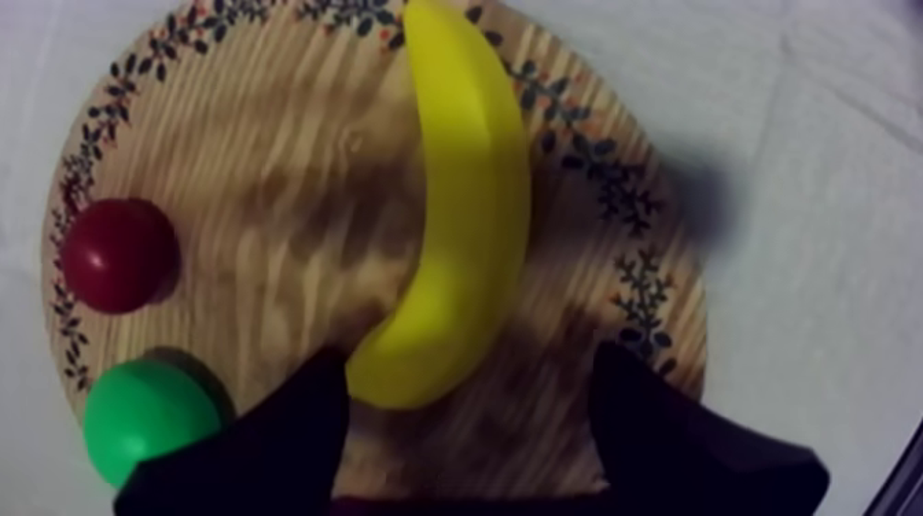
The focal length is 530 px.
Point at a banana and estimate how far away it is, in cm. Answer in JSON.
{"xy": [460, 206], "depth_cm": 17.0}
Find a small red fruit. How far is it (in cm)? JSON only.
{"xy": [116, 253], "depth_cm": 18.5}
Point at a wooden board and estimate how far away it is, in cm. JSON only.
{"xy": [275, 153], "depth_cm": 21.5}
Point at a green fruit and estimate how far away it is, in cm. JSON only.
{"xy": [144, 419], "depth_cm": 18.1}
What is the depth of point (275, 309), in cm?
22.6
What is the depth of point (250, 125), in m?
0.21
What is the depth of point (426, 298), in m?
0.18
